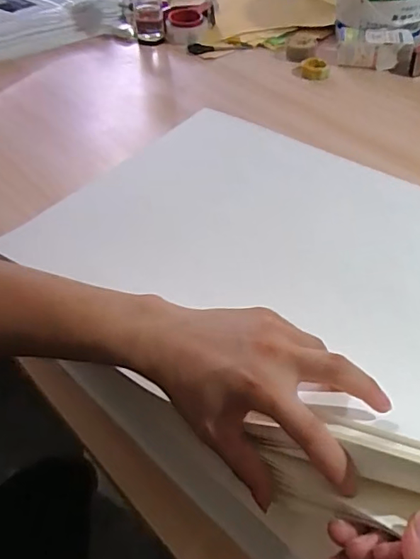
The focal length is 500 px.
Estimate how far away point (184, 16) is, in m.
1.229
